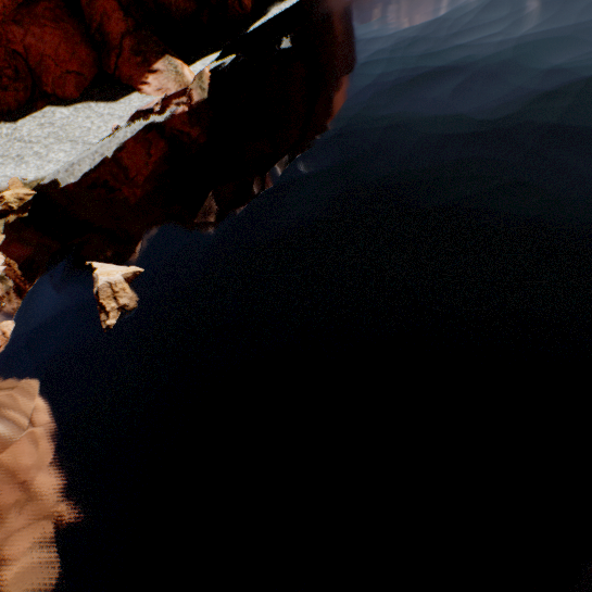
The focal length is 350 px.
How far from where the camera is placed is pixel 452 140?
11405 millimetres

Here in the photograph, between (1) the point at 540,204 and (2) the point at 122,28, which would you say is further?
(2) the point at 122,28

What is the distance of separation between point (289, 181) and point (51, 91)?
23.3 meters

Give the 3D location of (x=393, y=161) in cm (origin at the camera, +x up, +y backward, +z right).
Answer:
(455, -1167, 326)

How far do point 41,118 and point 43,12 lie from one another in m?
8.13

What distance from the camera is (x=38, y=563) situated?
23.5 ft

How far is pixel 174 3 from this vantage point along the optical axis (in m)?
26.3

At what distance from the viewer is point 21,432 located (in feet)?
30.7

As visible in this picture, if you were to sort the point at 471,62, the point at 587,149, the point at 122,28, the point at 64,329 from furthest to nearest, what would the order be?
the point at 122,28
the point at 471,62
the point at 64,329
the point at 587,149

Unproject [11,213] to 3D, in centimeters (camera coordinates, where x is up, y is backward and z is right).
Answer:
(473, -1912, -1619)

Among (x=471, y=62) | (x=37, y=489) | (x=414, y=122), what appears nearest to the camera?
(x=37, y=489)

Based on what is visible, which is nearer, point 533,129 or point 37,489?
point 37,489

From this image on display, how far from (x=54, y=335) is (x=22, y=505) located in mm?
5214

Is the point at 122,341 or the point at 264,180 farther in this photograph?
the point at 264,180

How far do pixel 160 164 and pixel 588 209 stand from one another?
55.3 feet

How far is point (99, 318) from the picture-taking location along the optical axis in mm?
11253

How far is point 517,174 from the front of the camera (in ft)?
31.8

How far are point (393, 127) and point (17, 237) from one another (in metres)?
18.3

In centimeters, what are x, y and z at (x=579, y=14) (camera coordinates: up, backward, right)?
(1114, -1379, 1116)

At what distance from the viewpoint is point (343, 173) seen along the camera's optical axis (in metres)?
12.1

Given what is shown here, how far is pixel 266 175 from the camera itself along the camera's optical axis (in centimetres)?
1350

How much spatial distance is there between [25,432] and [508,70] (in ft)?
64.8

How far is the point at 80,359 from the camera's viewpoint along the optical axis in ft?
34.1
